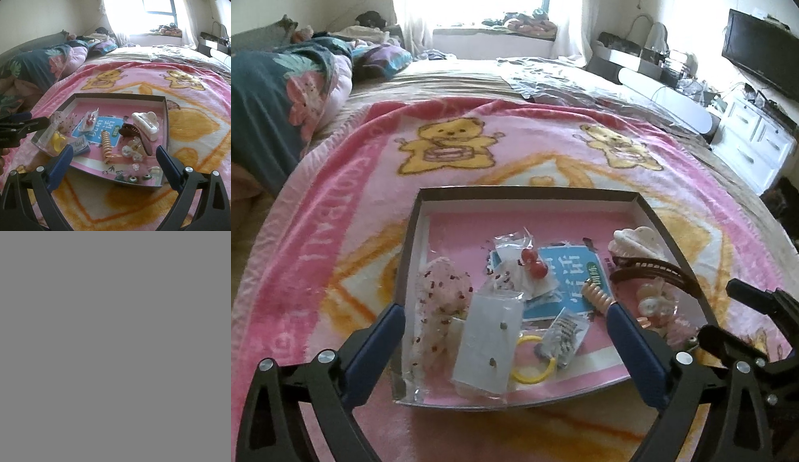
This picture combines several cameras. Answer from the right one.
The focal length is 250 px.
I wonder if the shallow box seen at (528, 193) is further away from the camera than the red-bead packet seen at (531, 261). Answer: yes
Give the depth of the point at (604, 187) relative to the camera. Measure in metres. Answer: Approximately 0.385 m.
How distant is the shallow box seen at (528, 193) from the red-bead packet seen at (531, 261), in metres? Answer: My estimate is 0.099 m.
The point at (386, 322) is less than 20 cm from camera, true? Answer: yes
